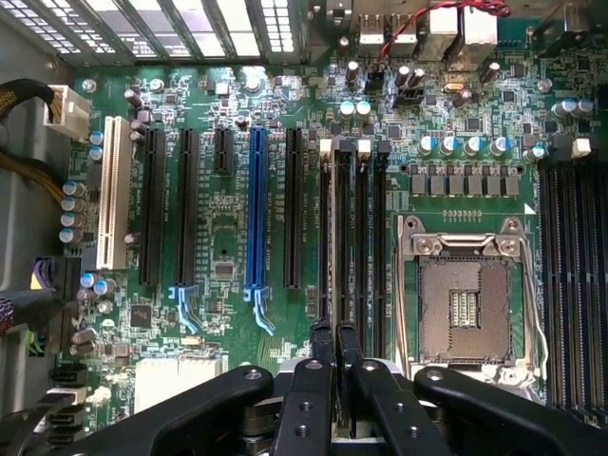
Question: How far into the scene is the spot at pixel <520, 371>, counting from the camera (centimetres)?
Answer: about 19.9 cm

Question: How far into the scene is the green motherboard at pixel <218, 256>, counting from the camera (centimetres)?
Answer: about 21.4 cm

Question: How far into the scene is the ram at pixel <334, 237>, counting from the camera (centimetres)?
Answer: about 20.7 cm

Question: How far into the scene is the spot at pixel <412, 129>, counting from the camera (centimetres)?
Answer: about 21.5 cm

